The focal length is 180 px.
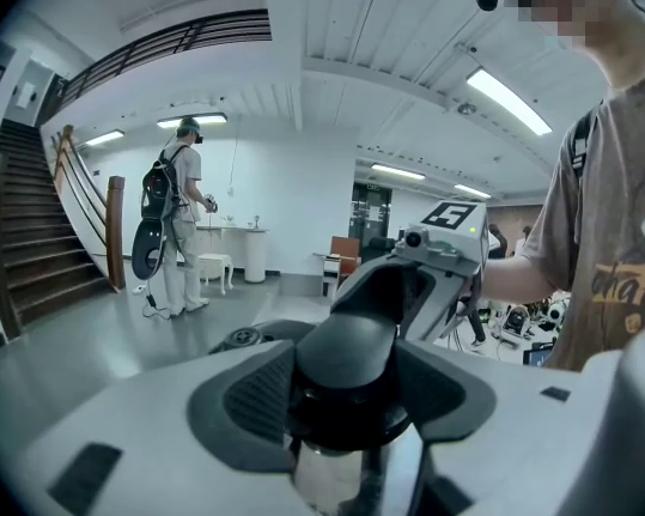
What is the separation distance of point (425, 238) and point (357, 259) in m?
2.572

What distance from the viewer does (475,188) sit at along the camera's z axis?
338.9 centimetres

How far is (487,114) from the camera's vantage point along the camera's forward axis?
4.328ft

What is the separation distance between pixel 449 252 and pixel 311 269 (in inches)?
111.06

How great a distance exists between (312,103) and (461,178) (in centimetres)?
386.7

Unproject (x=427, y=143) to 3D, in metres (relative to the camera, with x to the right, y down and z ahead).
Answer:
(1.834, -2.069, 2.545)

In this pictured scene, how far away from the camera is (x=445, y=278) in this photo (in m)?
0.141

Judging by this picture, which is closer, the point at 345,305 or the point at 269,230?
the point at 345,305

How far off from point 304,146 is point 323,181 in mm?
657

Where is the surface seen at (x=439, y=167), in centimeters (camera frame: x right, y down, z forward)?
(267.1, -212.6, 336.8)

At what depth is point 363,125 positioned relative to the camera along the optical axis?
246.9 centimetres

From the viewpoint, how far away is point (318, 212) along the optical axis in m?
2.822

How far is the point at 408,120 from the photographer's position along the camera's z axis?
2075 mm

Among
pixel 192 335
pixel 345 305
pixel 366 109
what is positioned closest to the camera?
pixel 345 305

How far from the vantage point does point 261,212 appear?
274.0cm

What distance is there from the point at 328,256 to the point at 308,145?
5.992ft

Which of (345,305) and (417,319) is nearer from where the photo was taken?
(417,319)

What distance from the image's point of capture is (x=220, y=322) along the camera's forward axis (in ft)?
4.771

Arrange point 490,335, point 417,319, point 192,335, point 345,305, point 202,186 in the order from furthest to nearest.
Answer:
1. point 202,186
2. point 490,335
3. point 192,335
4. point 345,305
5. point 417,319

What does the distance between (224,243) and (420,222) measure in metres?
2.941

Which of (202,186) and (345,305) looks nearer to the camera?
(345,305)

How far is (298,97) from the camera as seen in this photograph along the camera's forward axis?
1.717m

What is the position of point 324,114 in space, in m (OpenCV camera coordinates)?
(-0.012, -2.191, 2.312)
